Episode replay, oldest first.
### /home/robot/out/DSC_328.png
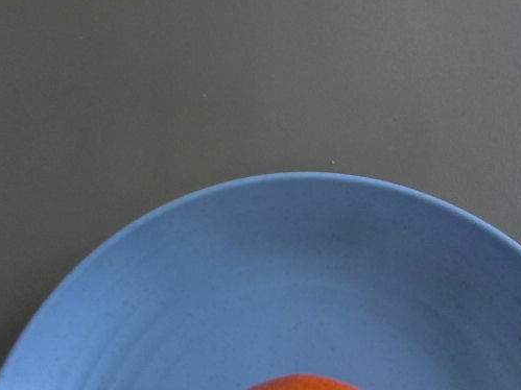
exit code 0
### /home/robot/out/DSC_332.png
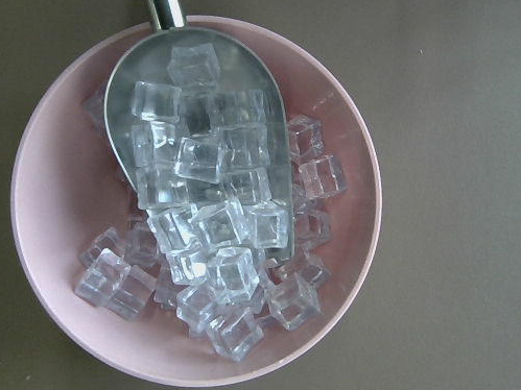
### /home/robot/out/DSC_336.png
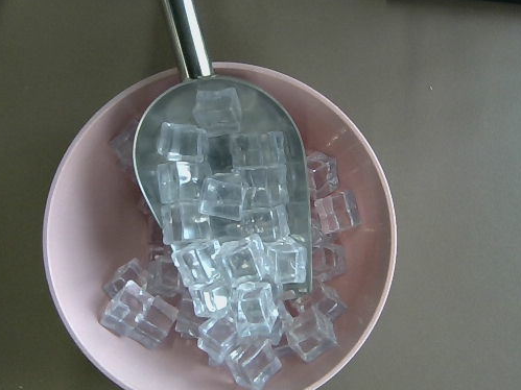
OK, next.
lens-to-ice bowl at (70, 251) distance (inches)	11.4
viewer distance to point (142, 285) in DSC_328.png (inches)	7.2
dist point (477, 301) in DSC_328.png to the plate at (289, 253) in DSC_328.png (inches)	2.8
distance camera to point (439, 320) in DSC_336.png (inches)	14.4
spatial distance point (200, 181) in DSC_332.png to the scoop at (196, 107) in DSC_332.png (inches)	1.7
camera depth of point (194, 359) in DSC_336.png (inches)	12.5
